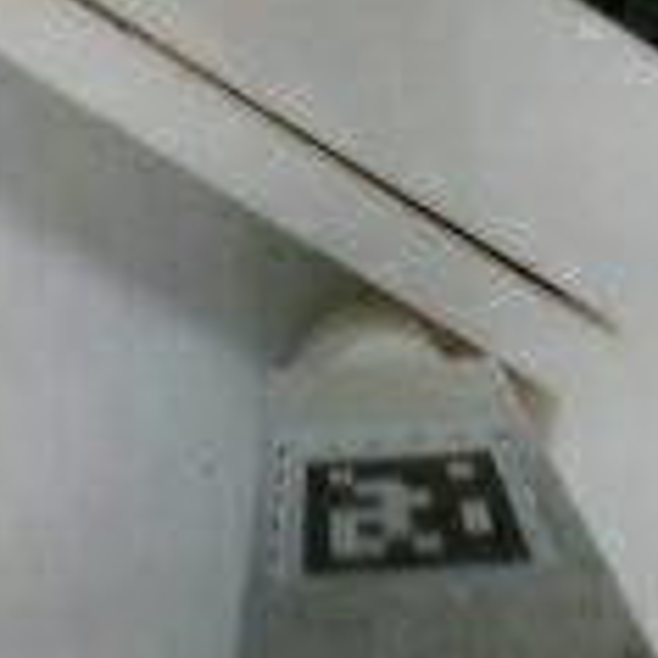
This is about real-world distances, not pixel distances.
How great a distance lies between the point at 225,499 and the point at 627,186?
0.069m

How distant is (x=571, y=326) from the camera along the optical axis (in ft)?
0.394

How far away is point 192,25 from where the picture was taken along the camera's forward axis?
11.6cm

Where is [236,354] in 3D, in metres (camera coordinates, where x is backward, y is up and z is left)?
(-0.144, -0.002, 0.015)

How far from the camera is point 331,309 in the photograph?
0.467 ft

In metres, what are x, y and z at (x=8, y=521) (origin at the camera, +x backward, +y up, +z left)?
(-0.146, -0.018, 0.052)

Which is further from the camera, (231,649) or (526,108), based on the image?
(231,649)

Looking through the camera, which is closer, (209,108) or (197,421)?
(209,108)

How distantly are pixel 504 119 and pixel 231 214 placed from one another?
46 millimetres

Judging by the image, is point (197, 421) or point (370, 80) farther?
point (197, 421)

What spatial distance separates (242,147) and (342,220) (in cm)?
1.4

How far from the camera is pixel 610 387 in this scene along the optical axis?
0.396 ft

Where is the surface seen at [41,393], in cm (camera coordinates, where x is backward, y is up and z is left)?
(-14.4, -0.6, 4.6)

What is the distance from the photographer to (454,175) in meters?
0.119

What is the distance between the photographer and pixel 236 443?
14.5cm

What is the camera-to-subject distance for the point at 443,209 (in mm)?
119

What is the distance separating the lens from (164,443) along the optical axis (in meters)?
0.145

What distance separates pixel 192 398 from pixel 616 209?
6.8 centimetres

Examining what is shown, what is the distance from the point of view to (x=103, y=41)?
0.378ft

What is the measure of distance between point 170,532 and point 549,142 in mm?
71
